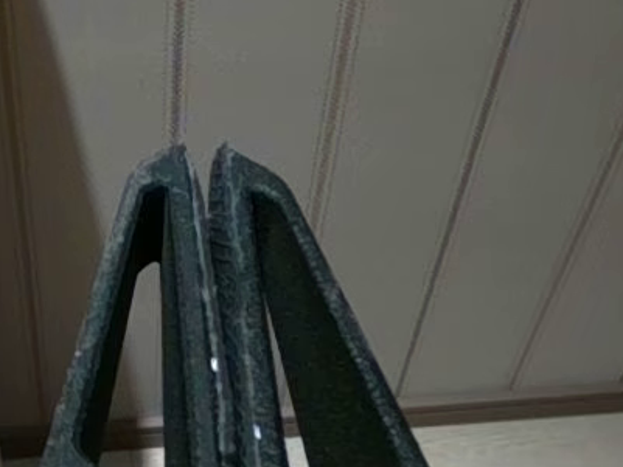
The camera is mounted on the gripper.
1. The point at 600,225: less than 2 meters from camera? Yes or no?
Yes.
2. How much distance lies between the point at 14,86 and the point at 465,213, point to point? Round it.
39 centimeters.
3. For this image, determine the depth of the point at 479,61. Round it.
75 centimeters.
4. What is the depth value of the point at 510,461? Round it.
109 centimeters.
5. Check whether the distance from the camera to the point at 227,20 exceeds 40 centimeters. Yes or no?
Yes.
